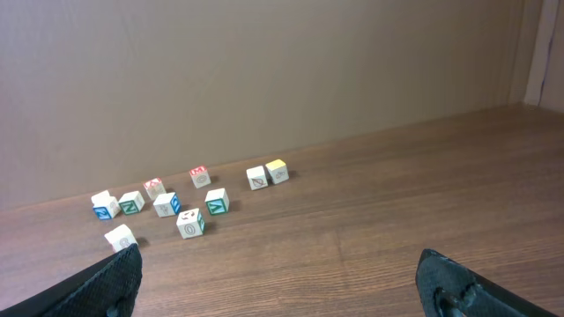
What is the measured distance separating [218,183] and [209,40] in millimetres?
271

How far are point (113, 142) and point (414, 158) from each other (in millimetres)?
602

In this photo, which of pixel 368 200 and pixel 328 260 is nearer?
pixel 328 260

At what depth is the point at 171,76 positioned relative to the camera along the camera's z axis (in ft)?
1.827

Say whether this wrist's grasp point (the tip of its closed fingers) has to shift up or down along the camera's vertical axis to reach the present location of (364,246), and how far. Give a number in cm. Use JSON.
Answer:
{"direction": "down", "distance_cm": 7.2}

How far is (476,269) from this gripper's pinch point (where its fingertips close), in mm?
283

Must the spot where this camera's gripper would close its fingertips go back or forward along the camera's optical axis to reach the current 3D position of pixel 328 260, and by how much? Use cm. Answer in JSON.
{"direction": "forward", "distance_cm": 23.8}

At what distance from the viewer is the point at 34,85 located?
54.9cm

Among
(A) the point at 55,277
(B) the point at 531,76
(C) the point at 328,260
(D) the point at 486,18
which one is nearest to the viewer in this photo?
(C) the point at 328,260

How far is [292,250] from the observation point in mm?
358

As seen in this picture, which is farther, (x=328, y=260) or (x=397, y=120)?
(x=397, y=120)

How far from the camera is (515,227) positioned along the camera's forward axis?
0.318 m

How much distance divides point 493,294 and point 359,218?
0.332 m

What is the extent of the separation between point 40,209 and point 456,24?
0.946 meters

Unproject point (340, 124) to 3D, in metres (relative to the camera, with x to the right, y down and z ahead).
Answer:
(0.133, -0.072, 0.622)

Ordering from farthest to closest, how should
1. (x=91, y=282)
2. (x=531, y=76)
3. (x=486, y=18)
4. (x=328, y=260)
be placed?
(x=531, y=76) > (x=486, y=18) > (x=328, y=260) > (x=91, y=282)

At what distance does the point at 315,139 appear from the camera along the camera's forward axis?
634 mm

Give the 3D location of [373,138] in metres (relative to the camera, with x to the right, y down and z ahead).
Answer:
(0.197, -0.040, 0.600)

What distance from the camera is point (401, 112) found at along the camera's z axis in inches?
24.34

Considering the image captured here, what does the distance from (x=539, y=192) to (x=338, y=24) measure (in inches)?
16.01

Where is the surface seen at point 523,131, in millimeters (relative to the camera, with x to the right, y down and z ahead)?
(432, -46, 500)

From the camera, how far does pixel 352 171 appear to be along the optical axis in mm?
499

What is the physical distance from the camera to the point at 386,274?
30.0cm

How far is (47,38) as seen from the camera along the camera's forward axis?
20.26 inches

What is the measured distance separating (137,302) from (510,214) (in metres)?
0.454

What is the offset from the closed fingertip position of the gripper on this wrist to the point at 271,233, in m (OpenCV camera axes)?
(-0.010, 0.070, 0.300)
